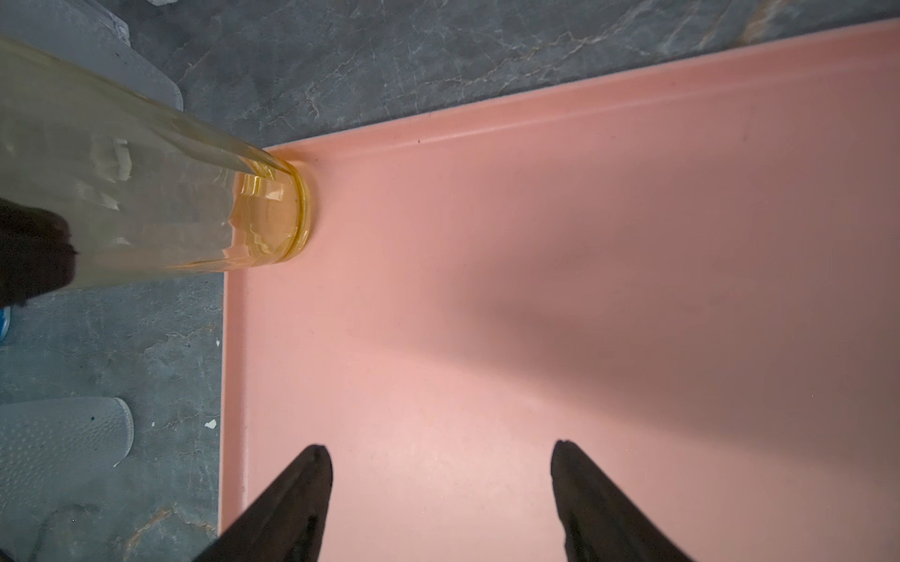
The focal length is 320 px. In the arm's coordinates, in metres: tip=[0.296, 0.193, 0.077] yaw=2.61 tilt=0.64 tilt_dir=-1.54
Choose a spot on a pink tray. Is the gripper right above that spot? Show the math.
Pink tray: at (601, 262)
Spot straight below the gripper: (486, 394)
Error right in the picture ≈ 0.053 m
Error up in the picture ≈ 0.059 m
Picture right, in the arm's axes = (cos(yaw), sin(yaw)) = (cos(2.61), sin(2.61)) = (-0.862, 0.507)
Picture up, in the arm's axes = (-sin(yaw), cos(yaw)) = (-0.507, -0.862)
Move = error right × picture right + error up × picture up = 0.053 × (-0.862, 0.507) + 0.059 × (-0.507, -0.862) = (-0.076, -0.024) m
Goal = tip + move = (0.296, 0.193) + (-0.076, -0.024) = (0.220, 0.169) m
Distance to move = √((-0.076)² + (-0.024)²) = 0.080 m
Lined up (within 0.02 m)? 0.080 ≥ 0.02, so no
